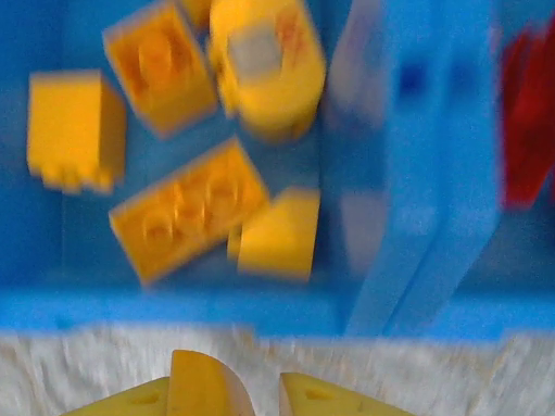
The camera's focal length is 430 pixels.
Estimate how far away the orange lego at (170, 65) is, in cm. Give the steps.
Actual span: about 3.4 cm
Endpoints: (124, 88), (199, 51)
Span in pixels = sqrt((199 - 124)^2 + (88 - 51)^2) = 84 px
Distance from the camera = focal length * actual span / span in pixels = 430 * 3.4 / 84 = 17.4 cm
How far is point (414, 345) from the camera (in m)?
0.192
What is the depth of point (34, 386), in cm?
21.1
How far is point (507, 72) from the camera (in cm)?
16.5
